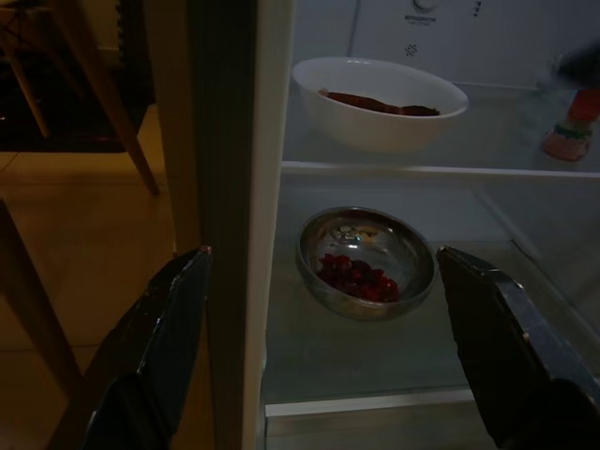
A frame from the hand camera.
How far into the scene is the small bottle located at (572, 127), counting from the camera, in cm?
~41.3 cm

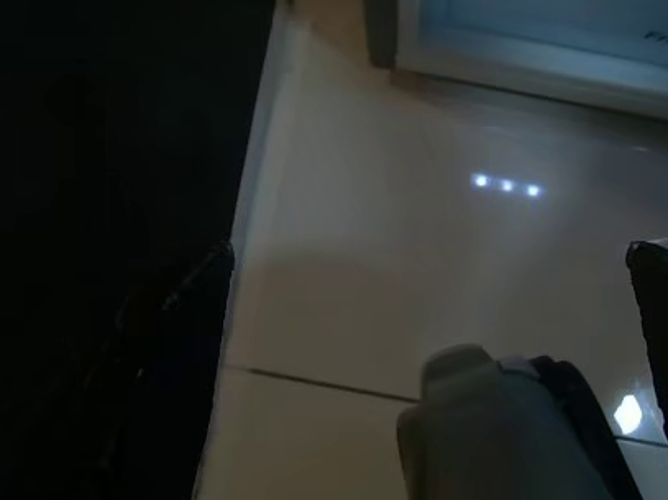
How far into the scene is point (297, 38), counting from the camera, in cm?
~55.9 cm

